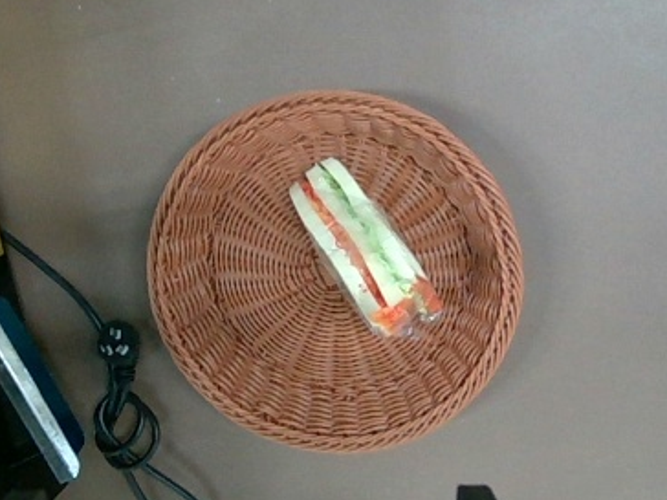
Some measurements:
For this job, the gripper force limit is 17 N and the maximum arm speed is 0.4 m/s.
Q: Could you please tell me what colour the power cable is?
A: The power cable is black.
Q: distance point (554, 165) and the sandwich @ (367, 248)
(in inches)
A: around 7.2in
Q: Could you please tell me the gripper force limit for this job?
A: 17 N
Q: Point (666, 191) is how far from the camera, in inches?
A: around 21.9in
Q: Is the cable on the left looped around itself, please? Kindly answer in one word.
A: Yes
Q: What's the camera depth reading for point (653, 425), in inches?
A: around 23.6in
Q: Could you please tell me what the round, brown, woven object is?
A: A wicker basket
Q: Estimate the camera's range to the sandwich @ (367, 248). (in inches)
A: around 19.2in
